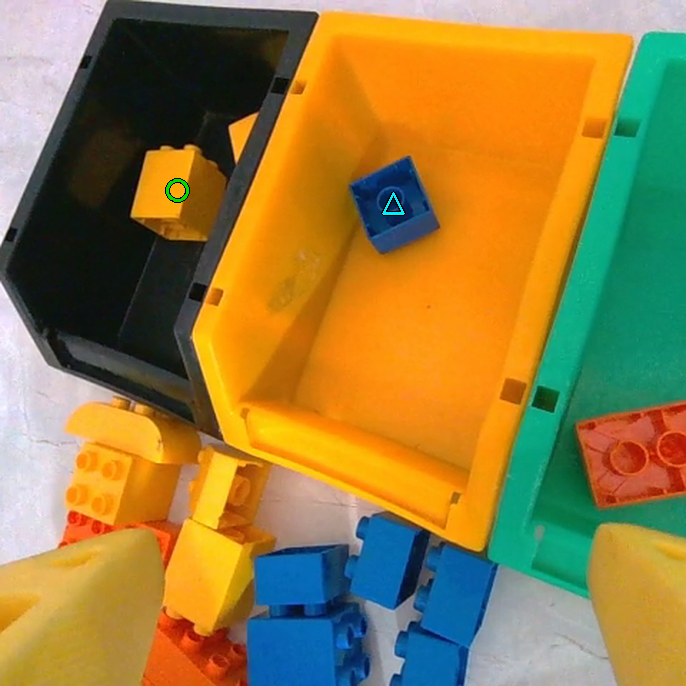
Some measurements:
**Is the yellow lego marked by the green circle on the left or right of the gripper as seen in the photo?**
left

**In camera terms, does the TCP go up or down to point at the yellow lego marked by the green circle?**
up

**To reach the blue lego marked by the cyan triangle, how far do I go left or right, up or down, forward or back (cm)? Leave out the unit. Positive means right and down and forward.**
1.1, -1.5, 19.9

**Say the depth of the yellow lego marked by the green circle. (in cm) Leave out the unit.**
28.7

